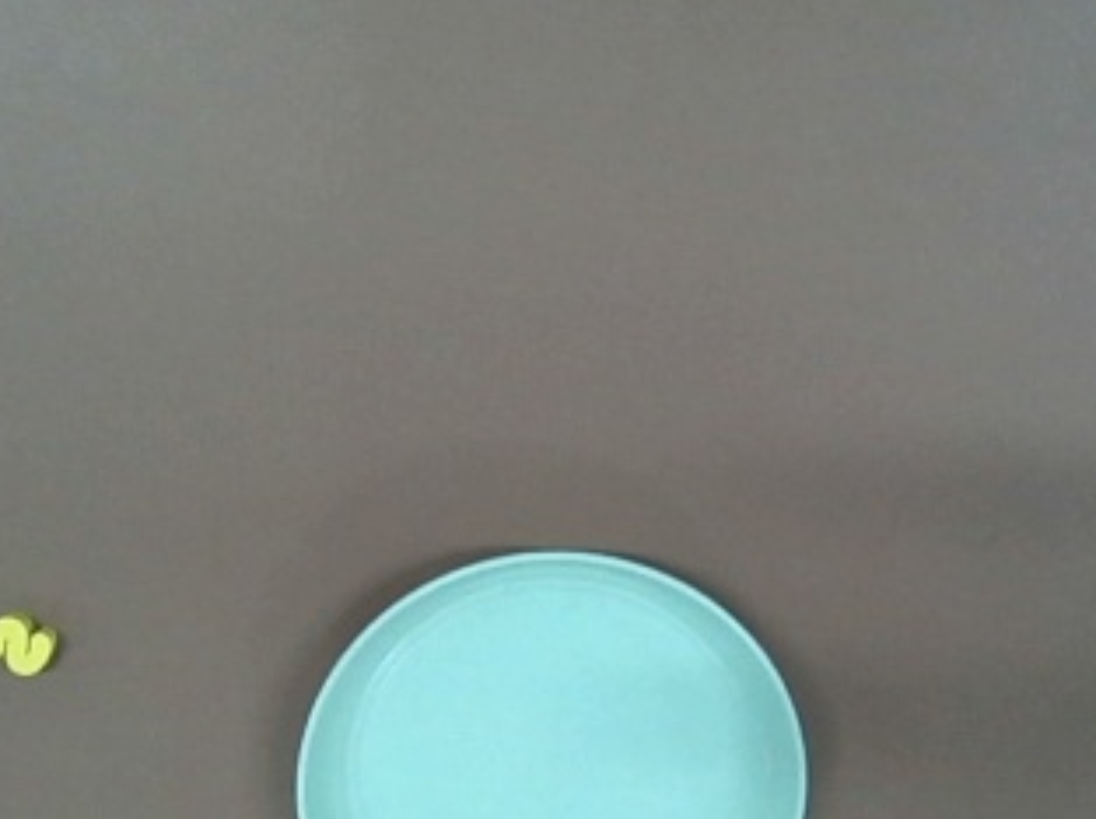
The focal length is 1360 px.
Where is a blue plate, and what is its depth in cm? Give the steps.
Pixel: (555, 761)
Endpoints: (299, 785), (803, 785)
Apparent span = 803 - 299 = 504 px
True span ≈ 19.6 cm
Distance = focal length * true span / apparent span = 1360 * 19.6 / 504 = 52.9 cm
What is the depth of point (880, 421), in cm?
51.7
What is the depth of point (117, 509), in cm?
50.9
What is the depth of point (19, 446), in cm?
50.0
